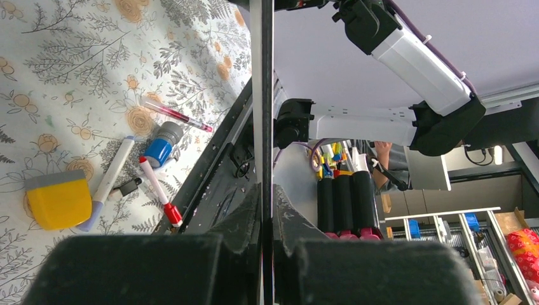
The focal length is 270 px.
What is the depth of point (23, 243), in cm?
23.5
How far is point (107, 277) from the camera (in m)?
0.030
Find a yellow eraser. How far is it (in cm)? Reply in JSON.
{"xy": [56, 190], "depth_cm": 24.6}
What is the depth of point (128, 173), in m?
0.337
